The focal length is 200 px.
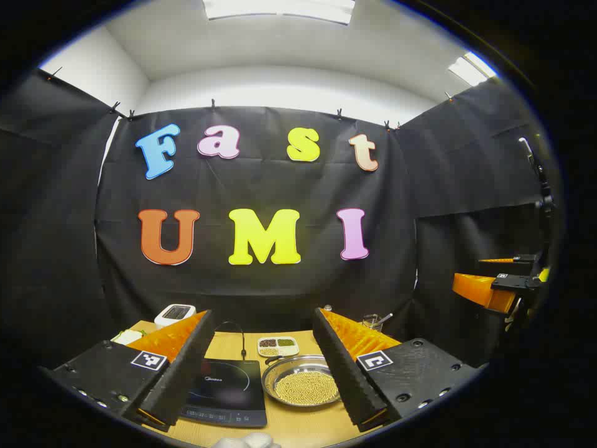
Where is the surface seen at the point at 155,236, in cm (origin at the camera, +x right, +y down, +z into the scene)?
(-65.2, 6.5, 73.9)

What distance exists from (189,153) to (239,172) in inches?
12.02

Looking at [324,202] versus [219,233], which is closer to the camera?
[219,233]

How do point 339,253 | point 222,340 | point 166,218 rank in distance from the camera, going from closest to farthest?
point 222,340 → point 166,218 → point 339,253

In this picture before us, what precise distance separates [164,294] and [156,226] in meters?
0.368

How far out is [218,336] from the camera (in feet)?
2.103

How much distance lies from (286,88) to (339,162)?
2.569 feet

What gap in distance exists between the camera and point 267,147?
0.963 m

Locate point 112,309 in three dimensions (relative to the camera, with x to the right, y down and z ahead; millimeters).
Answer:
(-918, 501, 576)

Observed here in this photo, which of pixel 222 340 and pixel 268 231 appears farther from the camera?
pixel 268 231

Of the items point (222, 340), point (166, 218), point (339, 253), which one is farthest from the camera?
point (339, 253)

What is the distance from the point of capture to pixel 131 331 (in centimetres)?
42.4

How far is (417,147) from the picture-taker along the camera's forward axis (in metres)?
1.000

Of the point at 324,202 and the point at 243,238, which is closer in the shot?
the point at 243,238

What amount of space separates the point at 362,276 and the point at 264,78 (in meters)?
1.685

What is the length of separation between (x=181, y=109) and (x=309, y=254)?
1229 millimetres

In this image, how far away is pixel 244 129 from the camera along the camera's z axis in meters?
0.946

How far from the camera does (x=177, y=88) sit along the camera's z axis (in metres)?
0.931

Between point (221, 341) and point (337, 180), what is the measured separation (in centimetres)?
101.4

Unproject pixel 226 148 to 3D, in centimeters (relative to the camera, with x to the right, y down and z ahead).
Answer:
(-35.7, -44.8, 91.0)

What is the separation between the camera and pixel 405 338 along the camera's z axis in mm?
887

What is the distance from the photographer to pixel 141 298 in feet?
2.146

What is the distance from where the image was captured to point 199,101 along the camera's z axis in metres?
0.937
